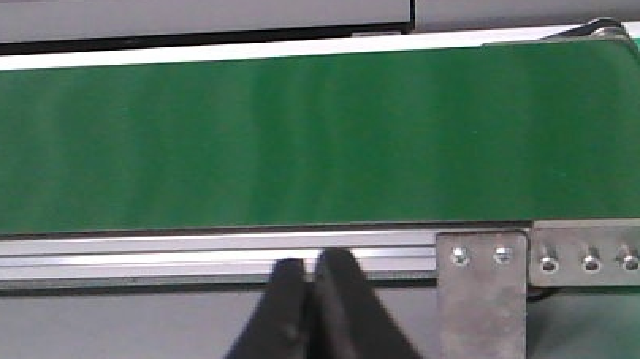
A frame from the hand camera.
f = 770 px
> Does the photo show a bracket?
yes
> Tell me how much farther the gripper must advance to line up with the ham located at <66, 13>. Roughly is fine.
The camera can't see the ham from here.
